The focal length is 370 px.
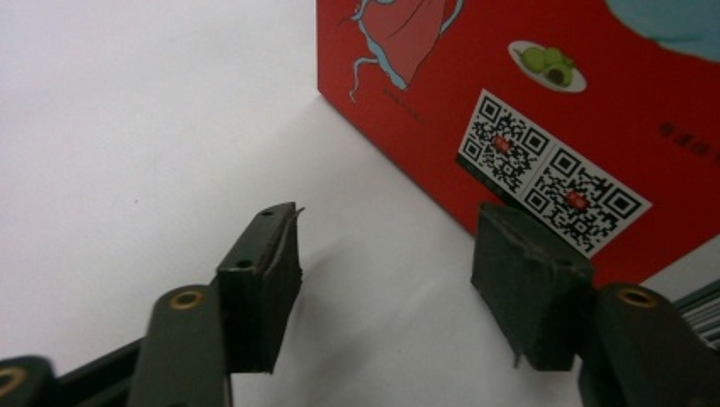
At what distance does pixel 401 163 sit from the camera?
0.132 meters

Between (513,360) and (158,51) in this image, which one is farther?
(158,51)

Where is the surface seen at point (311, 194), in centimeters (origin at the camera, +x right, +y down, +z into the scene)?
(-1.7, -0.3, 13.0)

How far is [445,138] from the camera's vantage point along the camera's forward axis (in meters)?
0.095

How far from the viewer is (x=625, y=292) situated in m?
0.062

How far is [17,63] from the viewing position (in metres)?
0.176

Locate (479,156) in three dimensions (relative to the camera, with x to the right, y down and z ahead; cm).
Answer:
(2.9, -1.1, 8.9)

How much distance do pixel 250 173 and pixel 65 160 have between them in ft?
0.246

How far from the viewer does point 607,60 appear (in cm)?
6.7

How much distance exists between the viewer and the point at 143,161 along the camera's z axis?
0.141m

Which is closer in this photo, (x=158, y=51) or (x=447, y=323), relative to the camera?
(x=447, y=323)

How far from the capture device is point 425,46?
3.38 inches

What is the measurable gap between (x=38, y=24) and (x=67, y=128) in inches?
3.49

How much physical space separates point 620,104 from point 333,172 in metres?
0.089

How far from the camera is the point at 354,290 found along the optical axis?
111mm

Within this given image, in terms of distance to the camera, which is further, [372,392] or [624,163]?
[372,392]

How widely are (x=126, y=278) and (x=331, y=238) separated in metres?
0.066
